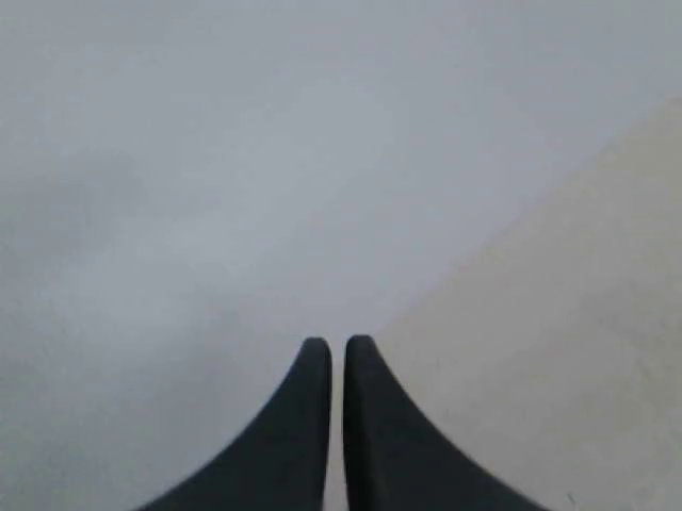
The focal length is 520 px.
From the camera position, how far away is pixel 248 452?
0.07m

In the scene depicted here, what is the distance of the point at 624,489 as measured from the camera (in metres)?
0.32
